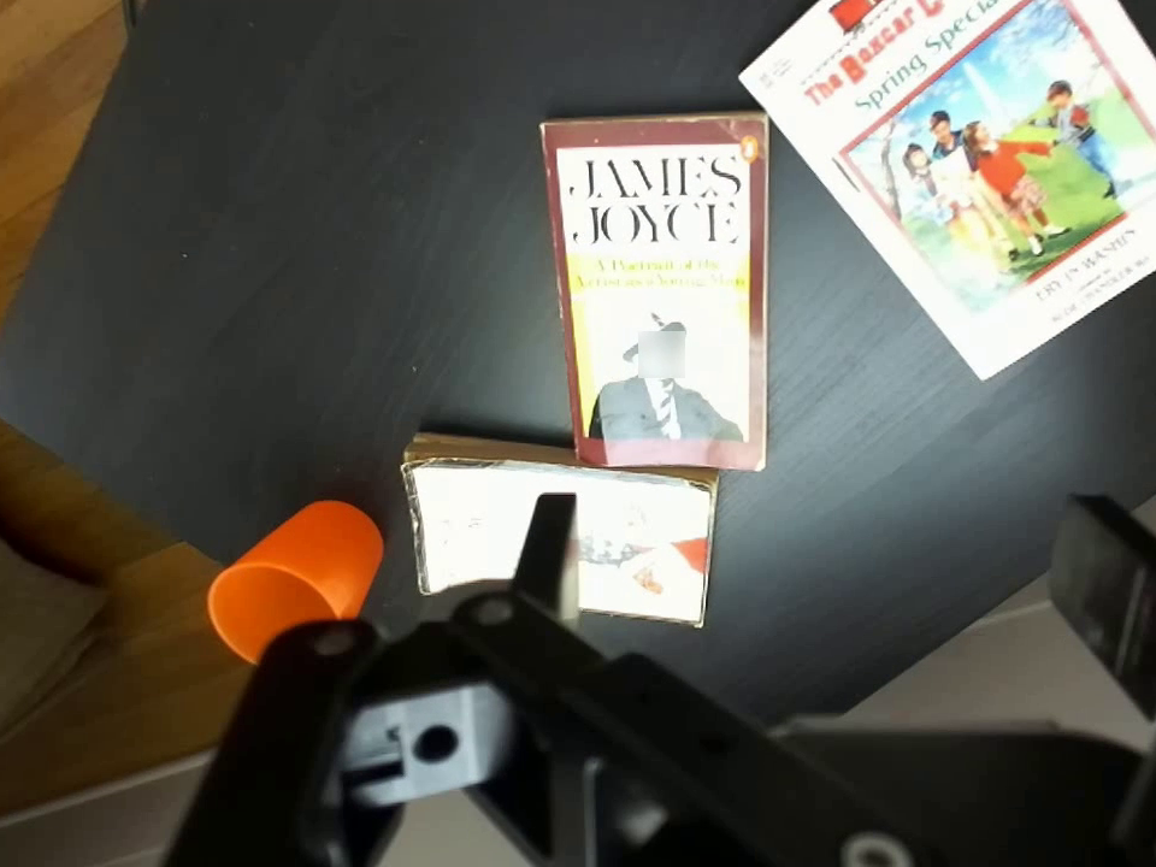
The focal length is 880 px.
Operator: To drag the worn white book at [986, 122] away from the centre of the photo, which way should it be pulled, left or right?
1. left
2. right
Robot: 2. right
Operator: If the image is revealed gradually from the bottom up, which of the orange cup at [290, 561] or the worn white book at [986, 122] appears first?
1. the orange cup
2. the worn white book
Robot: 1. the orange cup
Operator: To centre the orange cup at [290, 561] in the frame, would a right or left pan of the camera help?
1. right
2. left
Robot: 2. left
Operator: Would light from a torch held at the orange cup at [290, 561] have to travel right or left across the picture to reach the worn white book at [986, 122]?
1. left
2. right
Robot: 2. right
